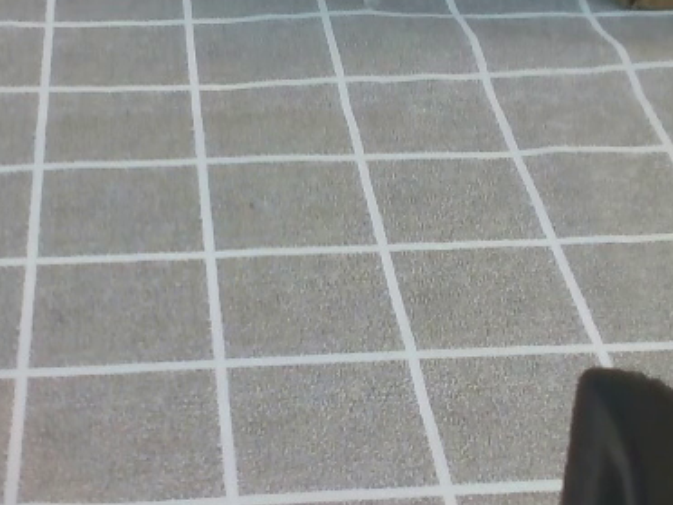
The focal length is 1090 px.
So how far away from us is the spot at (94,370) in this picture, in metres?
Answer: Around 0.265 m.
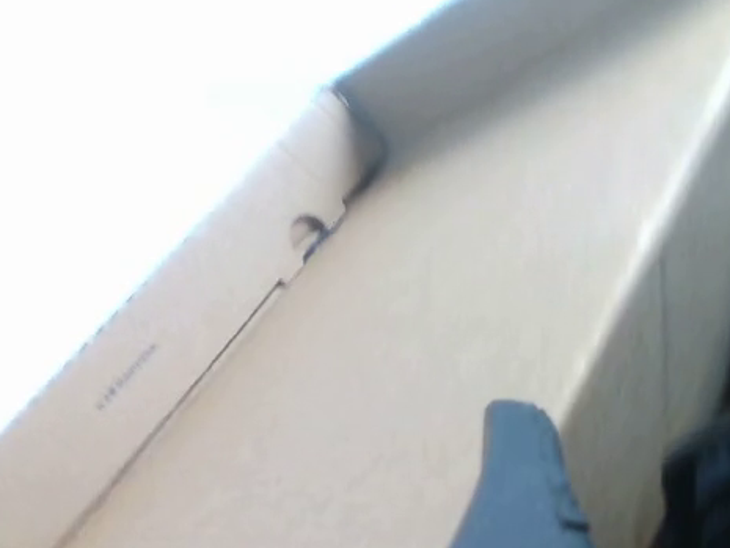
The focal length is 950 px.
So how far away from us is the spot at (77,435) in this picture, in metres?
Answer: Around 0.326 m.
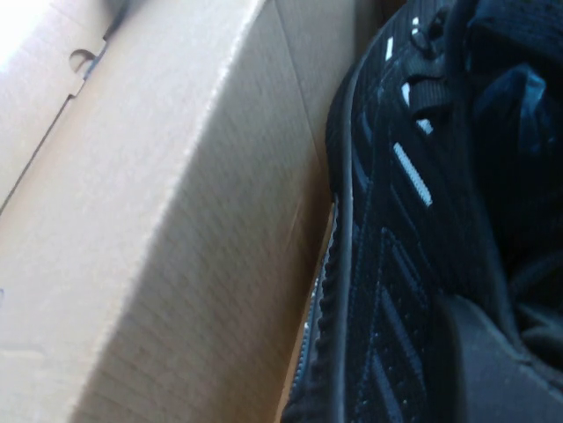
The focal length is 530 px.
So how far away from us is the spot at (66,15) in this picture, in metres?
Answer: Around 0.332 m.
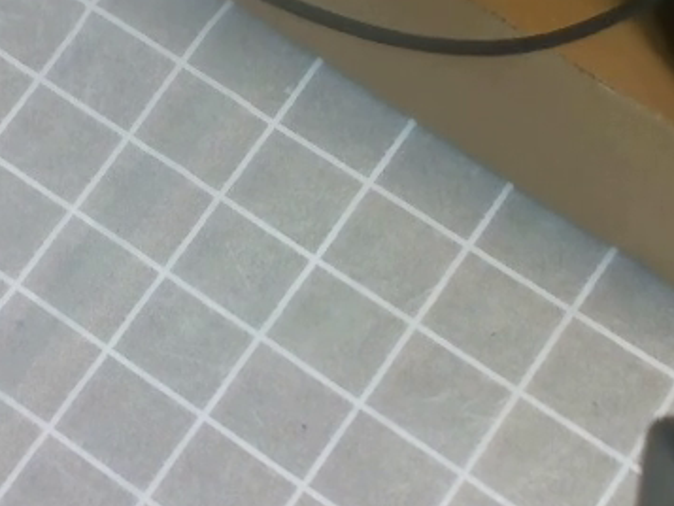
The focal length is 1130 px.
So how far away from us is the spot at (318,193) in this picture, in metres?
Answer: Around 0.470 m.
